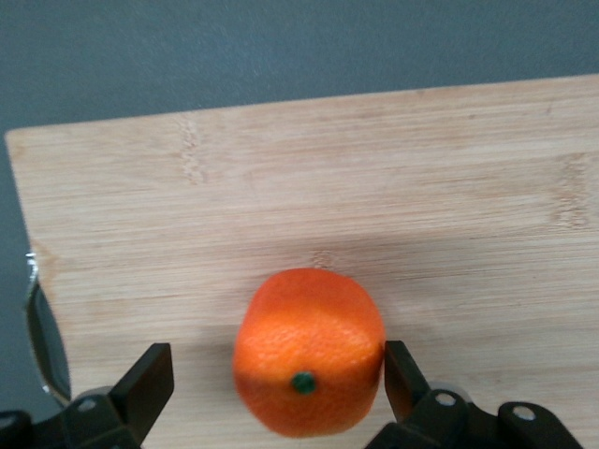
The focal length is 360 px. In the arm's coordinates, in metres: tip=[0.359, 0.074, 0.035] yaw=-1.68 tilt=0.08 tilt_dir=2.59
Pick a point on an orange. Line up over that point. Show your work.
Orange: pixel (309, 351)
Spot straight below the gripper: (279, 365)
Offset right in the image ≈ 0.015 m
Offset up in the image ≈ 0.021 m
Image right, in the arm's axes = (cos(yaw), sin(yaw)) = (cos(-1.68), sin(-1.68)) = (-0.109, -0.994)
Image up, in the arm's axes = (-sin(yaw), cos(yaw)) = (0.994, -0.109)
Move = offset right × image right + offset up × image up = 0.015 × (-0.109, -0.994) + 0.021 × (0.994, -0.109) = (0.019, -0.017) m
Goal = tip + move = (0.359, 0.074) + (0.019, -0.017) = (0.378, 0.057) m
Distance to move = √(0.019² + (-0.017)²) = 0.025 m
Lined up before moving (within 0.02 m)? 0.025 ≥ 0.02, so no
